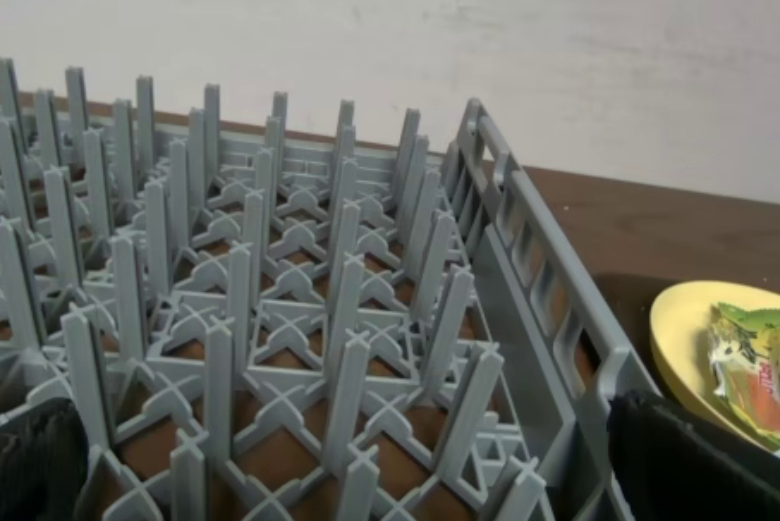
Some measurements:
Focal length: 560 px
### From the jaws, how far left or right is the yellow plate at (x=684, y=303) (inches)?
right 9.7

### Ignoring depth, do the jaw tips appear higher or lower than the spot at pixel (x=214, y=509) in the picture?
Higher.

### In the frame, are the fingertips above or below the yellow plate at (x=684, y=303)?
Below.

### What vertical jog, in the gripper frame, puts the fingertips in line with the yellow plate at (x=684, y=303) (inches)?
down 6.1

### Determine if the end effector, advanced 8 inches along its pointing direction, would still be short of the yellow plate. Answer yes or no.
Yes.

